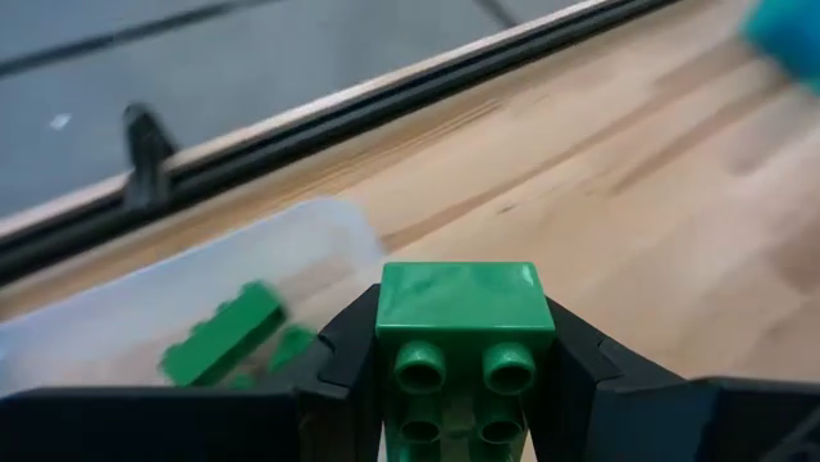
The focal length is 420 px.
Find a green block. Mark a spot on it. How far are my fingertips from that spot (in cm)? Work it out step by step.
Where the fingertips would meet: pixel (451, 307), depth ≈ 11.0 cm
Green block: pixel (465, 326), depth ≈ 7.3 cm
Forward = object depth − fingertip depth = 7.3 − 11.0 = -3.7 cm
Right of the fingertips ≈ -0.1 cm
Down from the fingertips ≈ -0.3 cm
Total distance = √(forward² + right² + down²) = √((-3.7)² + (-0.1)² + (-0.3)²) = 3.7 cm
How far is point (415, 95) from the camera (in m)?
0.329
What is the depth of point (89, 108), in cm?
137.9
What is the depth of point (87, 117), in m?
1.364
